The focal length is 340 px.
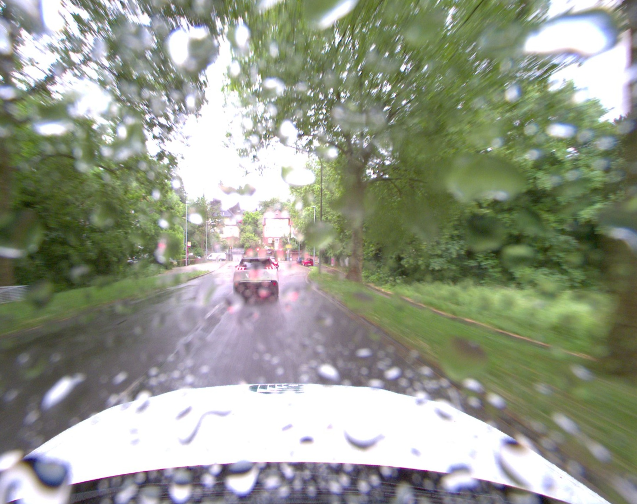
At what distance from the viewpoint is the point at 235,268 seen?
41.6ft

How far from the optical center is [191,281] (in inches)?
807

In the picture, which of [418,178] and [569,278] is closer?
[418,178]

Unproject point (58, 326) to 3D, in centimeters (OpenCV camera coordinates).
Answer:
(-607, 172, 714)

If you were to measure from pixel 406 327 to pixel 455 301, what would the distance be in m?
15.9

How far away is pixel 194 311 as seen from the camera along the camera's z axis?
353 inches

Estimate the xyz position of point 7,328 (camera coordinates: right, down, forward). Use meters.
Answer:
(-6.54, 1.59, 6.30)

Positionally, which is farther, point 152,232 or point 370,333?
point 152,232

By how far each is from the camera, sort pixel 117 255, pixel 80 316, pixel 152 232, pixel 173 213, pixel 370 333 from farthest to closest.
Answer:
1. pixel 173 213
2. pixel 152 232
3. pixel 117 255
4. pixel 80 316
5. pixel 370 333

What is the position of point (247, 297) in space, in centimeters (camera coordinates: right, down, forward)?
(-266, 166, 1225)

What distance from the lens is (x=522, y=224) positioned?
2531cm

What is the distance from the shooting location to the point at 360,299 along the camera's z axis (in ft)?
31.5

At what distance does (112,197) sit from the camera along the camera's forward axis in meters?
17.2

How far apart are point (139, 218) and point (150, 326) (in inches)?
946

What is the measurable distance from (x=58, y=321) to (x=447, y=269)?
92.5 ft

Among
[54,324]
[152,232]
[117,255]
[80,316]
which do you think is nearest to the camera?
[54,324]

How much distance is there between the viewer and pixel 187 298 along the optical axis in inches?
465

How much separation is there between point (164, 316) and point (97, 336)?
6.40 ft

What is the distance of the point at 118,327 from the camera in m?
7.07

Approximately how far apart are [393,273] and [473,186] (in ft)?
50.5

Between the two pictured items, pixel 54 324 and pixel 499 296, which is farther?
pixel 499 296

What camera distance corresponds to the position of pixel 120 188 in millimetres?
20992

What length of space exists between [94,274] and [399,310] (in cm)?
2081
